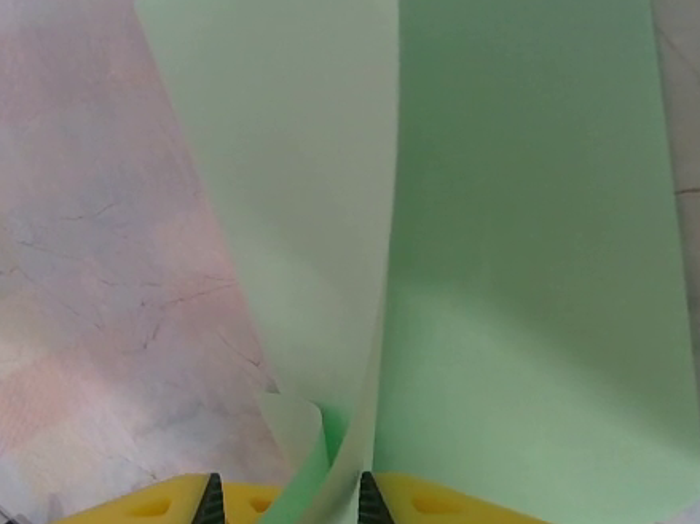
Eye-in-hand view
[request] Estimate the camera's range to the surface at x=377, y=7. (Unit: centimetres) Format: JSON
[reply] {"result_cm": 10.5}
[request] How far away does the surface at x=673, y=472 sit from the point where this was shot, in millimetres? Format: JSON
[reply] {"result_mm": 106}
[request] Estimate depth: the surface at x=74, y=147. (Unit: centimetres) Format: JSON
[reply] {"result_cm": 18.1}
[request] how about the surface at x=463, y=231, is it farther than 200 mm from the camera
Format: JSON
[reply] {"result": false}
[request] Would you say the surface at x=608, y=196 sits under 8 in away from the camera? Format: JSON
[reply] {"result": true}
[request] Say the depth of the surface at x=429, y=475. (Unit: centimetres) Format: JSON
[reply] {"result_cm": 13.8}
